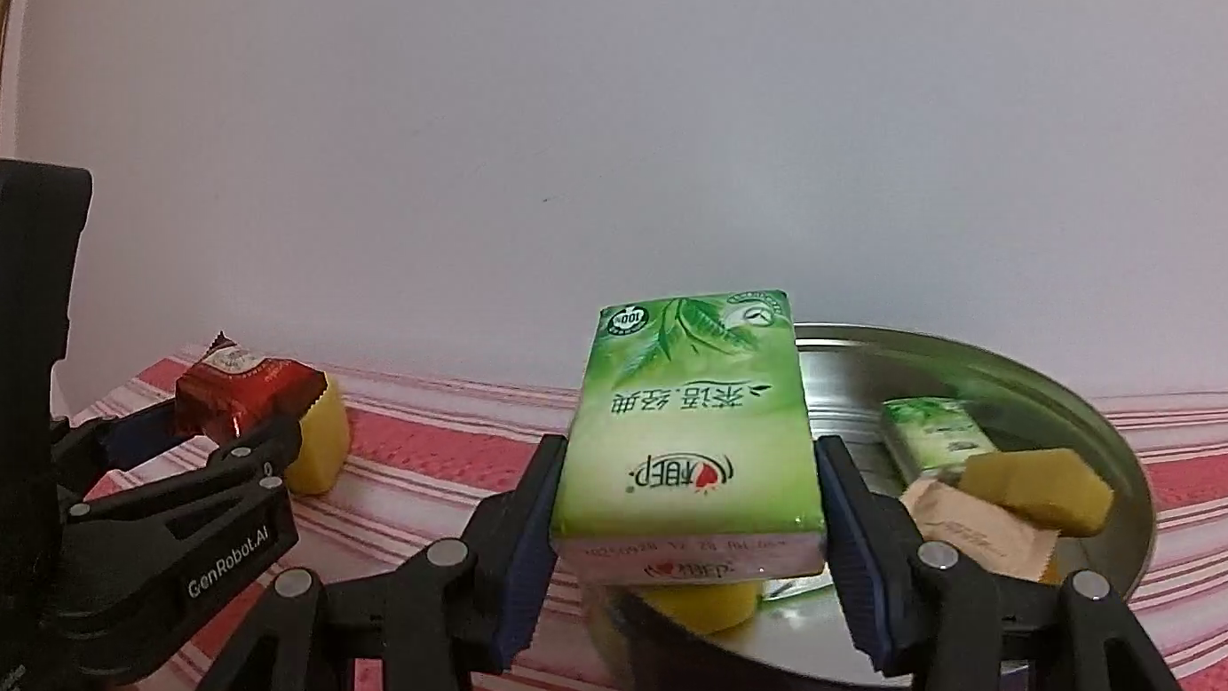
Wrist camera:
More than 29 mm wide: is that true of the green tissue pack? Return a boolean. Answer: True
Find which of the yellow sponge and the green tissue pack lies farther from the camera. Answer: The yellow sponge, I'd say.
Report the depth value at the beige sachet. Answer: I'd say 187 mm.
